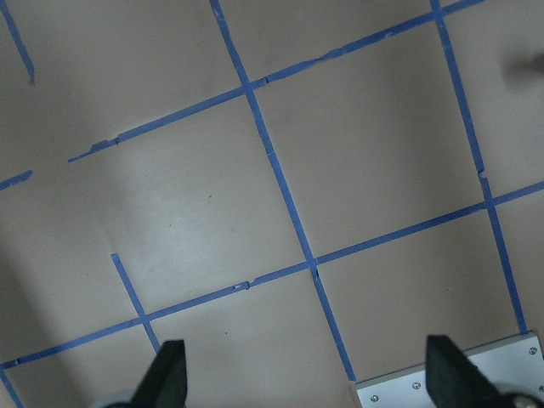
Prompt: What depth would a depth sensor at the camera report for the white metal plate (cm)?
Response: 54.0

